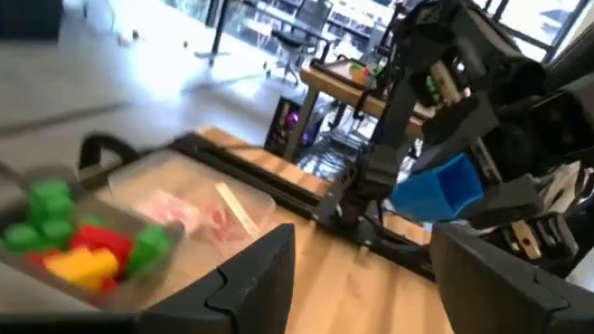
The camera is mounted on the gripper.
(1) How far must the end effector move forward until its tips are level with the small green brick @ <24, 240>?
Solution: Around 23.7 cm to go.
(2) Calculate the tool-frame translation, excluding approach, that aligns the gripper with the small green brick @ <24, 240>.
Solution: In the end effector's frame, pointing the fingers straight at the small green brick @ <24, 240> calls for a shift of 34.2 cm left and 13.7 cm down.
